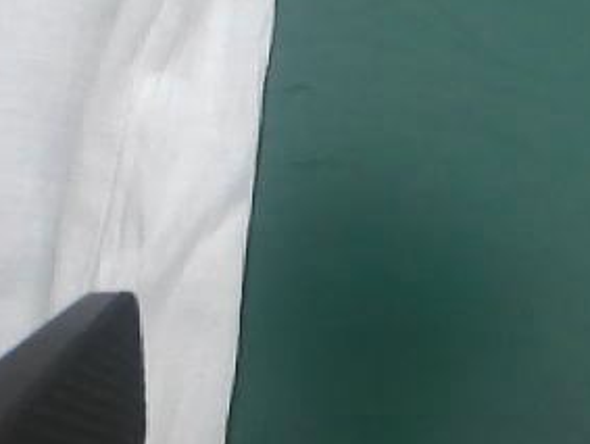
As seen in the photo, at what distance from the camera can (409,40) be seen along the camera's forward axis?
0.943 ft

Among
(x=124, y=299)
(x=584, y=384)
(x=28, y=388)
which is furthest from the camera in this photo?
(x=584, y=384)

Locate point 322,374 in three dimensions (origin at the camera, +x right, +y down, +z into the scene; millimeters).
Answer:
(8, 41, 290)

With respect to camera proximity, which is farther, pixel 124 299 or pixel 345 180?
pixel 345 180

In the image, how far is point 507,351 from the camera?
0.286 metres

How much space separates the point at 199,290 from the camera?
0.290 m

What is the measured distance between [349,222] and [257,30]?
0.059 meters

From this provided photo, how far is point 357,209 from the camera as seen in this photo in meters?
0.289

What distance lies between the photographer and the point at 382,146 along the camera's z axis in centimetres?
28.8

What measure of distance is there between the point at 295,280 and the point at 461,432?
0.202ft

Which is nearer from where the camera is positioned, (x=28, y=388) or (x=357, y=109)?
(x=28, y=388)

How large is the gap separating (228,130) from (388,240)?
5.4 cm

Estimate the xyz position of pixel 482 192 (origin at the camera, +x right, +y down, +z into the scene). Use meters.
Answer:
(0.052, -0.008, 0.286)

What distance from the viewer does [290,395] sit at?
0.290m

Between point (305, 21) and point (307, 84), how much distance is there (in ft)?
0.059

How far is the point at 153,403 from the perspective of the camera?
0.289 meters

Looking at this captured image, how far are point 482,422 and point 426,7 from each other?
0.382ft

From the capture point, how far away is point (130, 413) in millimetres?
122

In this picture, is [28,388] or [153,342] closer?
[28,388]

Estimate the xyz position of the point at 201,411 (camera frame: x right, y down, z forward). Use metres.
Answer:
(-0.024, 0.050, 0.289)

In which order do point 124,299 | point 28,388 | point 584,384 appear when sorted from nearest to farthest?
point 28,388
point 124,299
point 584,384

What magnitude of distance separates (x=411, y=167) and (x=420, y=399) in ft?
0.207

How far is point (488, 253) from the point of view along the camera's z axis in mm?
286
